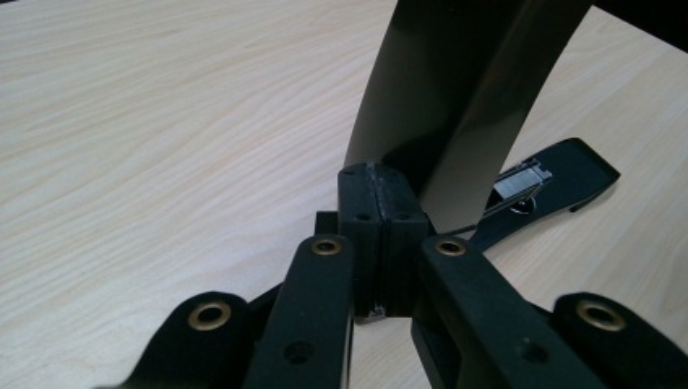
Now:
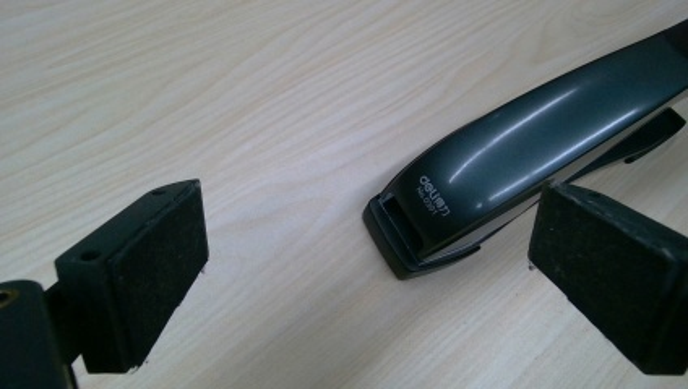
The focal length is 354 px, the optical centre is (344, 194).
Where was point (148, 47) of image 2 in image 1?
[126, 110]
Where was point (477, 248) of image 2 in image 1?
hidden
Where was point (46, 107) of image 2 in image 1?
[21, 168]
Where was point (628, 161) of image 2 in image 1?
[573, 209]
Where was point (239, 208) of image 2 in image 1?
[205, 260]
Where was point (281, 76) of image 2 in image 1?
[250, 135]
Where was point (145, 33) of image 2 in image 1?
[124, 97]
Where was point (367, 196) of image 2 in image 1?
hidden
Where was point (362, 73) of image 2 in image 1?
[326, 131]
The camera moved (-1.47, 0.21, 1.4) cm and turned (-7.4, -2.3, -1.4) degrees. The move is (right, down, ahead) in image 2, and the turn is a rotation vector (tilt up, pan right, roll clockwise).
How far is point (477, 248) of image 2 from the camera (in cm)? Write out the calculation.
In image 1: hidden, so can't triangulate
Depth ≈ 19.4 cm
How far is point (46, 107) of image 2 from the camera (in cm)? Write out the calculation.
In image 1: (21, 168)
Lens distortion: small
Corrected for the turn = (21, 168) rotated by (7.4, 2.3, 1.4) degrees = (42, 115)
Disparity in y = 115 − 107 = 8 px, too small to triangulate
Depth ≈ 21.9 cm
